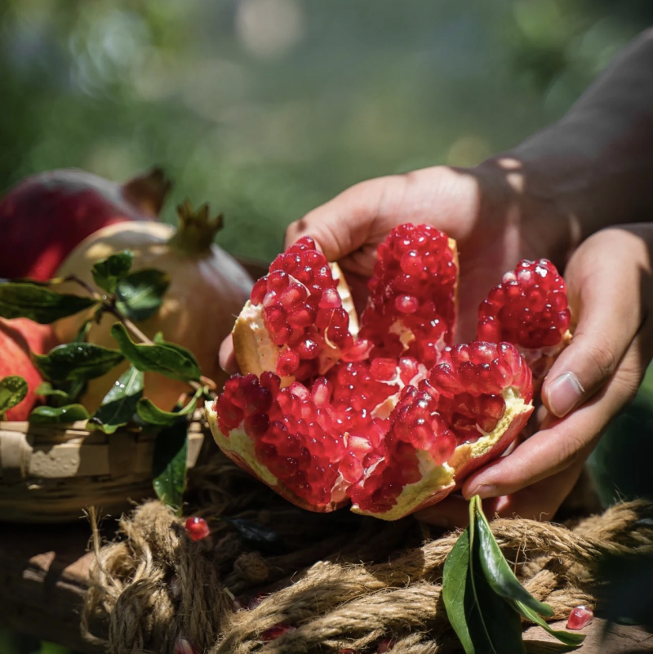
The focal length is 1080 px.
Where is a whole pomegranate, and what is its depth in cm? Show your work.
Pixel: (378, 379)
Endpoints: (211, 430), (566, 320)
Apparent span = sqrt((566 - 211)**2 + (430 - 320)**2) = 372 px
True span ~ 12.5 cm
Depth = focal length * true span / apparent span = 1080 * 12.5 / 372 = 36.3 cm
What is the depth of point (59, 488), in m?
0.398
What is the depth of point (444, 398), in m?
0.354
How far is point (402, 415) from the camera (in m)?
0.336
